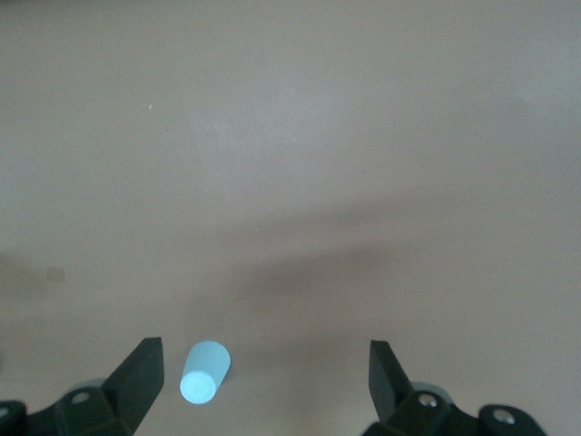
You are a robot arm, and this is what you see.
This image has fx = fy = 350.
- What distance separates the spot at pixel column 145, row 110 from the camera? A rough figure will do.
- ~22 inches
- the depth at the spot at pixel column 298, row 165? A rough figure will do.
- ~23 inches
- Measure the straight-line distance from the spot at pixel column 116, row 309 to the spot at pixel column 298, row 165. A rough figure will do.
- ~16 inches
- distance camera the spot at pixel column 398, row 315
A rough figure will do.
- ~25 inches
